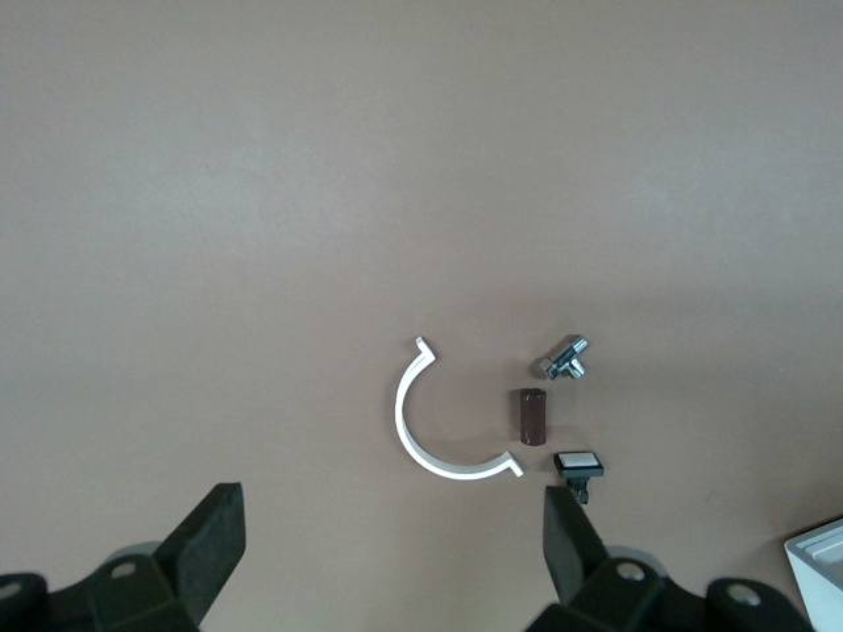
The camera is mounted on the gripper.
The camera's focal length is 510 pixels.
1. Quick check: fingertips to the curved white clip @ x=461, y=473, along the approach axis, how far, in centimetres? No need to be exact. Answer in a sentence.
Along where the gripper points, the separation between its tips and the curved white clip @ x=461, y=473 is 42 cm.
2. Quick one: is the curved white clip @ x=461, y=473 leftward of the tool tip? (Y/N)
N
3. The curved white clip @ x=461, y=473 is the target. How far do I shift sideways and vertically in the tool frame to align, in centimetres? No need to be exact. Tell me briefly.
You'd move 5 cm right and 15 cm down.
